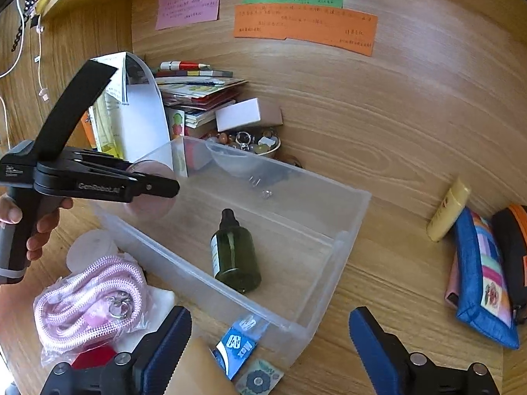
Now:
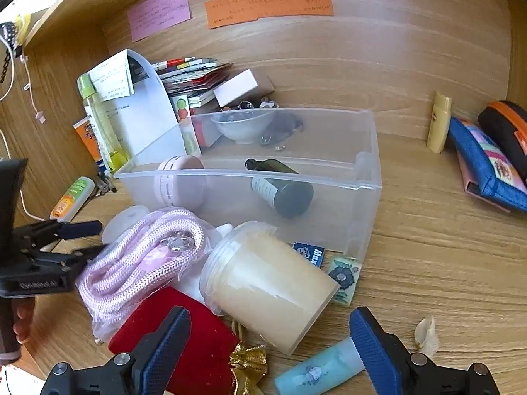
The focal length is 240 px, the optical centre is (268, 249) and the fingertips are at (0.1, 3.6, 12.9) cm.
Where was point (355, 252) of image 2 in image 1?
[280, 362]
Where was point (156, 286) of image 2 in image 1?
[93, 343]
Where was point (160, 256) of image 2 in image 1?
[101, 315]
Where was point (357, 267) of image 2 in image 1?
[279, 375]
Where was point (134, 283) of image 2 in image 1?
[76, 333]
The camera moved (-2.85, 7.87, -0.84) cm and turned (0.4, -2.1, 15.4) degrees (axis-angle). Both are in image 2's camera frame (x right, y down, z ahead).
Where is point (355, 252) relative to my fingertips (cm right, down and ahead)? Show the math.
Match in image 1: (280, 362)
Lens distortion: too large to triangulate
Estimated depth ≈ 18.5 cm
Right of the camera ≈ 7.0 cm
Down from the camera ≈ 0.3 cm
Offset = (right, down, depth) − fingertips = (7.0, 0.3, 18.5) − (0.1, 3.6, 12.9) = (6.9, -3.3, 5.6) cm
Between the fingers? no
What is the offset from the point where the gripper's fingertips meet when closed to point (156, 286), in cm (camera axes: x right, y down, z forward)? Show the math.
Match in image 1: (93, 343)
Lens distortion: too large to triangulate
Estimated depth ≈ 14.5 cm
Right of the camera ≈ -7.4 cm
Down from the camera ≈ 2.5 cm
Offset = (right, down, depth) − fingertips = (-7.4, 2.5, 14.5) − (0.1, 3.6, 12.9) = (-7.5, -1.1, 1.6) cm
Between the fingers? no
